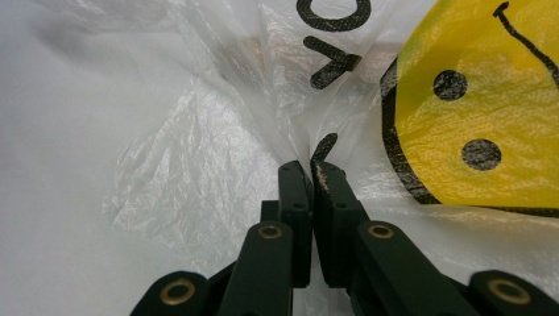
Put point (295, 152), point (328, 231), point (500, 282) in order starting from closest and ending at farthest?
point (500, 282) → point (328, 231) → point (295, 152)

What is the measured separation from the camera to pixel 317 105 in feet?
0.386

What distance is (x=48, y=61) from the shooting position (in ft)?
0.598

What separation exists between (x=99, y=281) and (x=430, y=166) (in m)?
0.134

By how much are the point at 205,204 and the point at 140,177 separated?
0.037m

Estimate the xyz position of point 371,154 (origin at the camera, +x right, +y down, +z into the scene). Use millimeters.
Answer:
(31, -1, 97)

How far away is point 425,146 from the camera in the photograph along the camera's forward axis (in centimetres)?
8.7

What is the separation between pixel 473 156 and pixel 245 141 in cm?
7.9

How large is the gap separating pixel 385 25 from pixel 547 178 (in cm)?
8.8

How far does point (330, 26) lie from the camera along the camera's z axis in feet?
0.443

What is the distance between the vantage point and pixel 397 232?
66 mm

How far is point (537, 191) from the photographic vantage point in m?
0.077

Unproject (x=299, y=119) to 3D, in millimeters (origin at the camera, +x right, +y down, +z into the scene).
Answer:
(8, -16, 115)

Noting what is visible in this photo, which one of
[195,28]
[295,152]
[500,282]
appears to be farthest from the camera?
[195,28]

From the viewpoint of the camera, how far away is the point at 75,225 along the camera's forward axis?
0.431 ft

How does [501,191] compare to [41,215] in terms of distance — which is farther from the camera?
[41,215]

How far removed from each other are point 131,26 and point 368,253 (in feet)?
0.636

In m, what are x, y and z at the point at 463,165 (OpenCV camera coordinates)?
(0.054, 0.002, 0.083)

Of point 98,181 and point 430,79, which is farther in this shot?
point 98,181

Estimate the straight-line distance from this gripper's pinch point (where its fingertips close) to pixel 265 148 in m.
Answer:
0.017

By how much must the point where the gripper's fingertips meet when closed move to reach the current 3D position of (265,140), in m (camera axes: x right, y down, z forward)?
(-0.014, -0.014, 0.002)

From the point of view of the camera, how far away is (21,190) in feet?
0.478

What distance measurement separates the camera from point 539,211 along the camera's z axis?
0.077 metres

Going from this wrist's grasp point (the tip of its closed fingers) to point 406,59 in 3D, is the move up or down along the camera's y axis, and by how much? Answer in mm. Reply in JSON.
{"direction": "up", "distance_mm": 37}

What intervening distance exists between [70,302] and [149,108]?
0.308 ft

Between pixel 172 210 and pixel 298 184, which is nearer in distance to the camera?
pixel 298 184

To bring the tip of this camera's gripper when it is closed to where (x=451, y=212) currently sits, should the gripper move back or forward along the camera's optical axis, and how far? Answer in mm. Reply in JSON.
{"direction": "back", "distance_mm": 27}
